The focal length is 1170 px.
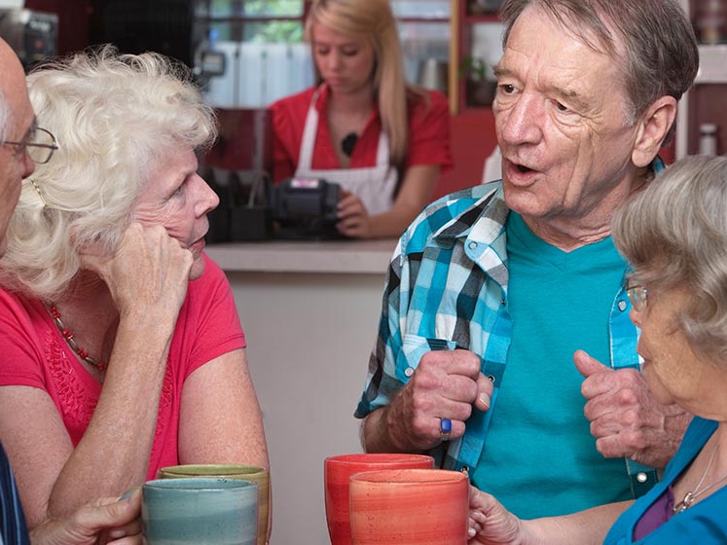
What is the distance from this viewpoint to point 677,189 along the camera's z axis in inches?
43.3

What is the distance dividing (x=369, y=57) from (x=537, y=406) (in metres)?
2.74

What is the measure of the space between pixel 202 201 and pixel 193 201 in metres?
0.02

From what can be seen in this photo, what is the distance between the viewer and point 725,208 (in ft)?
3.49

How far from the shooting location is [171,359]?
5.48 ft

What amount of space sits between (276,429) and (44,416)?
1.95 metres

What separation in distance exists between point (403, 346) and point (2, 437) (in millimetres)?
571

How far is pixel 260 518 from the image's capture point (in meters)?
1.20

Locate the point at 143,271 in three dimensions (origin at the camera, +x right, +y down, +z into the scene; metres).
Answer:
(-0.29, 0.00, 1.53)

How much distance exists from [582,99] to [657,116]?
138 millimetres

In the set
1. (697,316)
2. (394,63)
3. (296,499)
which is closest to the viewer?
(697,316)

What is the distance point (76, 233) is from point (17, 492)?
23.0 inches

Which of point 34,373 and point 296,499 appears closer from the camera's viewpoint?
point 34,373

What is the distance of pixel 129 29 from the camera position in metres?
4.29

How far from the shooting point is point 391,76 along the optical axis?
4.16 m

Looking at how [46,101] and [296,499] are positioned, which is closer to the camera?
[46,101]

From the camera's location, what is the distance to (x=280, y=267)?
3333mm

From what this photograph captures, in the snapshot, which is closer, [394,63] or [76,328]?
[76,328]

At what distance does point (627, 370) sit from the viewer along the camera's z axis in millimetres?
1461

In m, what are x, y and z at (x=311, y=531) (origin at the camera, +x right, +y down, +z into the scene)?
(-0.15, 0.74, 3.31)

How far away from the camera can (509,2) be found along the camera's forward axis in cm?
164

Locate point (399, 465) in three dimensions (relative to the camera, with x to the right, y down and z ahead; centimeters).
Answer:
(4, 20, 120)

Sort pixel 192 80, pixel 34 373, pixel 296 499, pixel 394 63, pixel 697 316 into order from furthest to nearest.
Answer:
pixel 394 63
pixel 296 499
pixel 192 80
pixel 34 373
pixel 697 316
